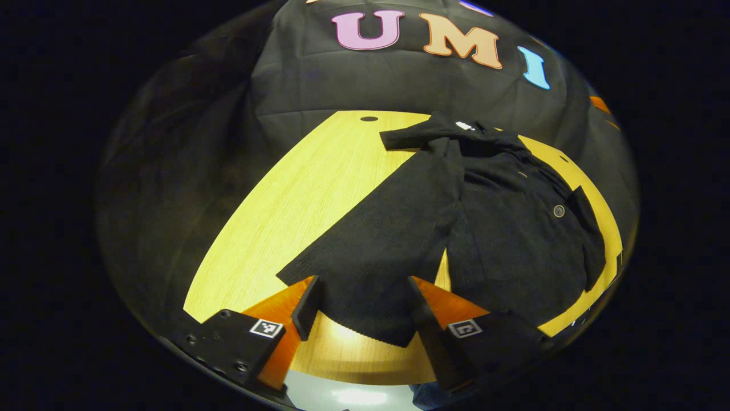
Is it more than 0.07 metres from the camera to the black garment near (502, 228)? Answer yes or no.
Yes
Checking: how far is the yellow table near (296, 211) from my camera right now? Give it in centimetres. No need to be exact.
18 centimetres
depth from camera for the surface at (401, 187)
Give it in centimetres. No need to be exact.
20 centimetres
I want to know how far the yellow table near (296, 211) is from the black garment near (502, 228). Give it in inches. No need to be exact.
9 inches
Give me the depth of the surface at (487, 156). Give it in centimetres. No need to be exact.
26 centimetres
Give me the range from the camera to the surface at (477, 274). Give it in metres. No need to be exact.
0.12 metres
